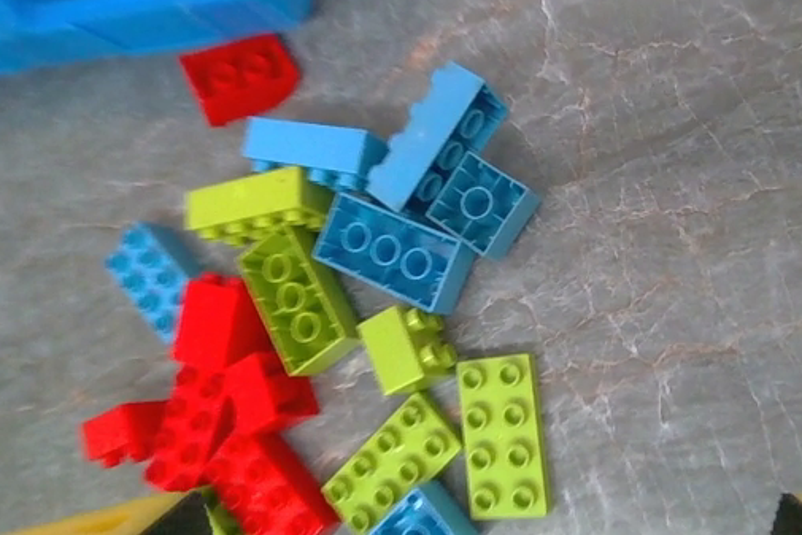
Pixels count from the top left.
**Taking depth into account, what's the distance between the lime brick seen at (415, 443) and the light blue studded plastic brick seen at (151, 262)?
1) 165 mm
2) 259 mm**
1)

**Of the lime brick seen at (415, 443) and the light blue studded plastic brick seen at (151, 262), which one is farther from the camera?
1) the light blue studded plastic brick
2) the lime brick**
1)

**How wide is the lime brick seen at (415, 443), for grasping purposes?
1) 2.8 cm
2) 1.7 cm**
1)

